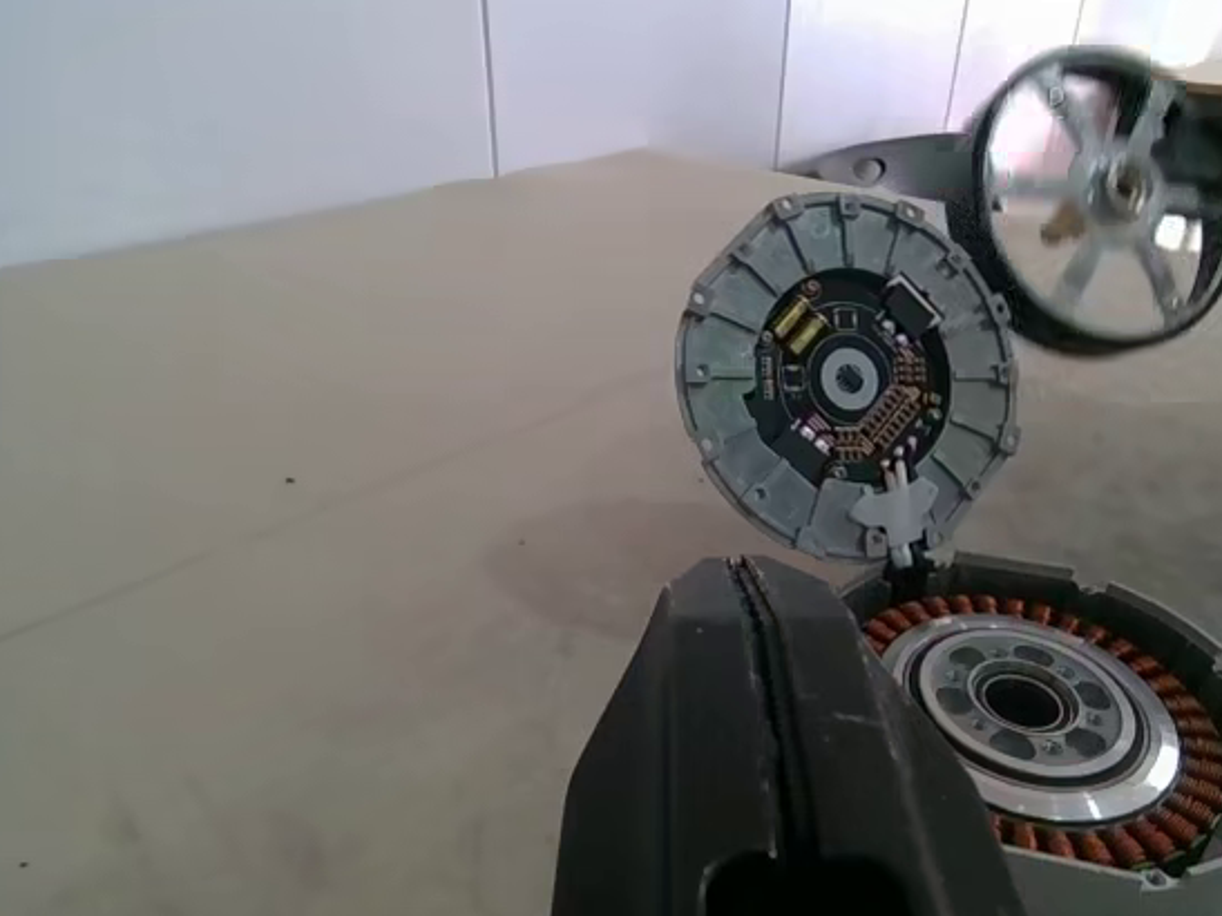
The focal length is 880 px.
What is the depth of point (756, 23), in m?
0.840
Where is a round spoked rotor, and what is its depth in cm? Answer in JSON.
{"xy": [1109, 258], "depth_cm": 23.6}
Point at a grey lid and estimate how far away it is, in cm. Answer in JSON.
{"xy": [845, 369], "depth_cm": 21.1}
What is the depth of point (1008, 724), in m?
0.172
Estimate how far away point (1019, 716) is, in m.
0.175
